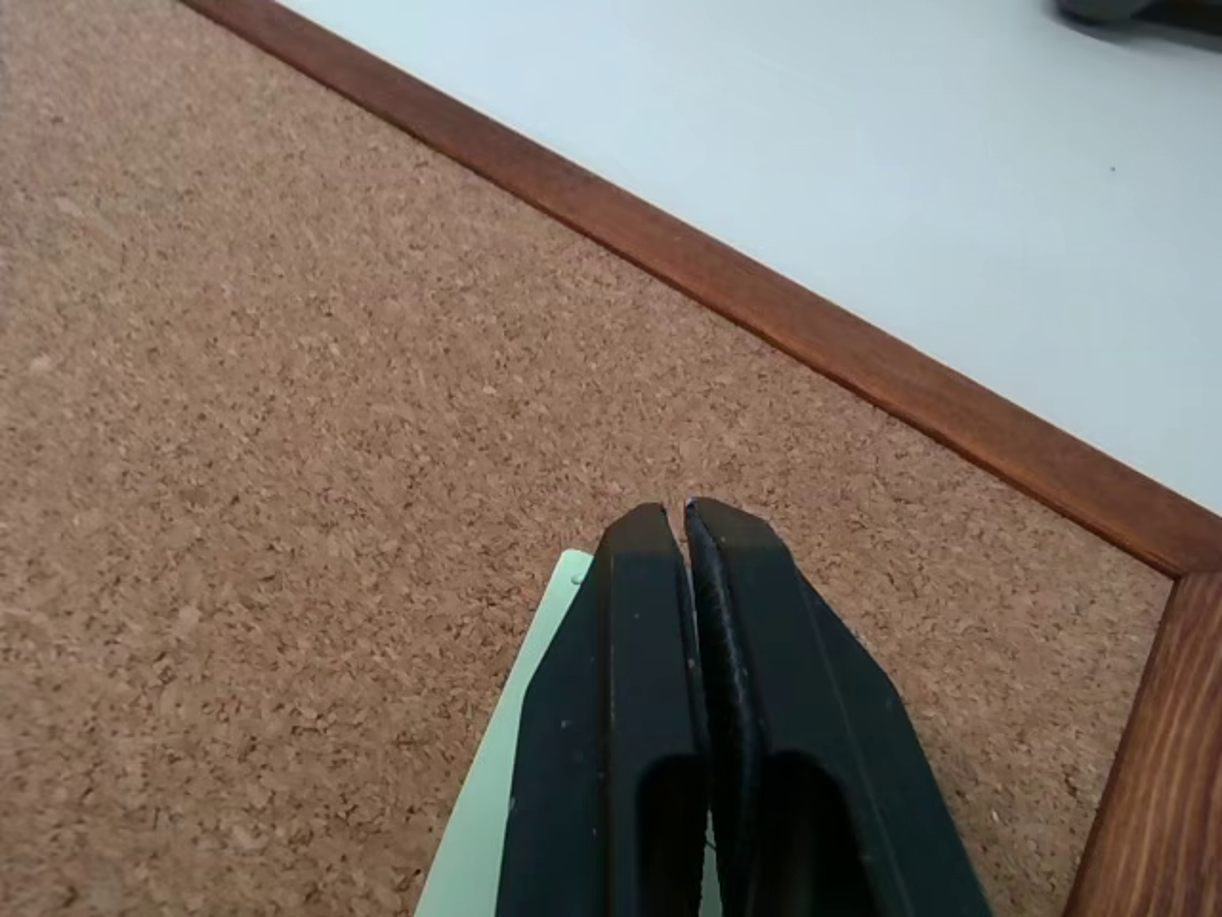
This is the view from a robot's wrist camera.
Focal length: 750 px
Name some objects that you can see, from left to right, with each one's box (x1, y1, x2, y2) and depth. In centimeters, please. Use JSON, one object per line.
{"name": "wood framed cork board", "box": [0, 0, 1222, 917], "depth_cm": 13.0}
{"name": "light green paper", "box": [416, 550, 592, 917], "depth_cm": 9.1}

